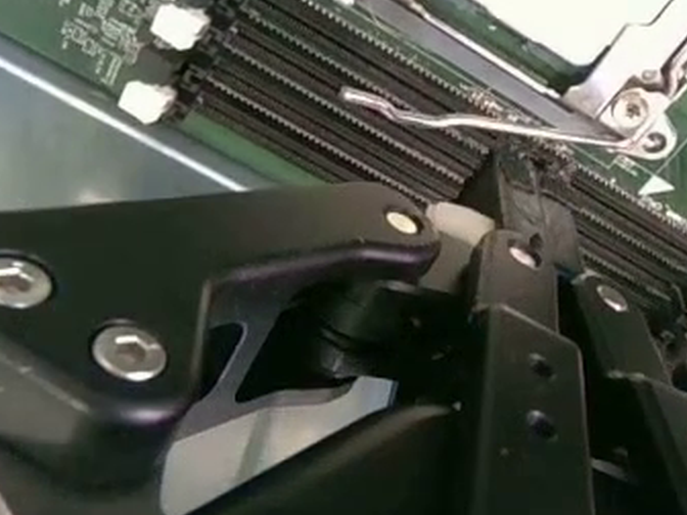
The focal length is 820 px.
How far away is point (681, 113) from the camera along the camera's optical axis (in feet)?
0.593

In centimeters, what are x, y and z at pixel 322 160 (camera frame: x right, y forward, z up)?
(-0.5, 20.2, 2.4)

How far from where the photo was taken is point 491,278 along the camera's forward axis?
0.358 ft

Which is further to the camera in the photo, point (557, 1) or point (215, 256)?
point (557, 1)

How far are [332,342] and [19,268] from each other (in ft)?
0.140

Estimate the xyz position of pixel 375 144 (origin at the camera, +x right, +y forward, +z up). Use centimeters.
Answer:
(0.8, 19.7, 2.7)

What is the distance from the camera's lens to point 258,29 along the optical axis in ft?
0.603

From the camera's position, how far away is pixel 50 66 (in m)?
0.202

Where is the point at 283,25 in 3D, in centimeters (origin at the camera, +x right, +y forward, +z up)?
(-1.3, 18.5, 5.2)

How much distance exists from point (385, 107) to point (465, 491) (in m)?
0.133

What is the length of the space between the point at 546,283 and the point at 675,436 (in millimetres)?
34

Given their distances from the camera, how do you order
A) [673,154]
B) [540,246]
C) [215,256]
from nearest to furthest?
[215,256] < [540,246] < [673,154]

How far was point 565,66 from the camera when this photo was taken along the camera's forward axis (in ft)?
0.574

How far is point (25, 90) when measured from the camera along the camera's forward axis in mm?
199

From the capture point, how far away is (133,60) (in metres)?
0.198

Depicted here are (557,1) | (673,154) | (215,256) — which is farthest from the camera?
(673,154)

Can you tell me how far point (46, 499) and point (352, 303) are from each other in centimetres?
4.6

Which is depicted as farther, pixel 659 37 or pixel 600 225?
pixel 600 225

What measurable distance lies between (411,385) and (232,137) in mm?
111

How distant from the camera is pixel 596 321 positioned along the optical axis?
4.45 inches

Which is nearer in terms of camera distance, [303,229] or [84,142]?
[303,229]

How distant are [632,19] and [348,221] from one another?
96 mm

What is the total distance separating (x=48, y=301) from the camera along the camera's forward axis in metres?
0.075
